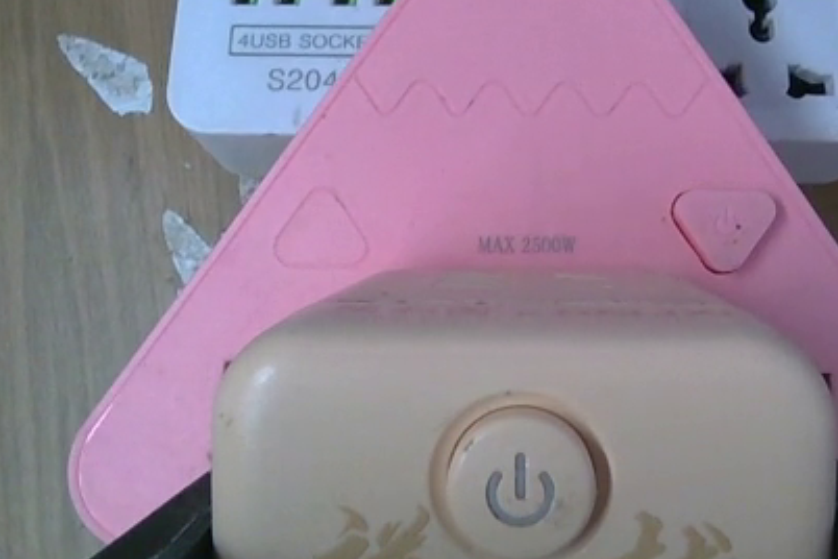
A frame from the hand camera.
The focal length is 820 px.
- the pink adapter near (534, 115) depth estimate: 13 cm
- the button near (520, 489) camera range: 7 cm
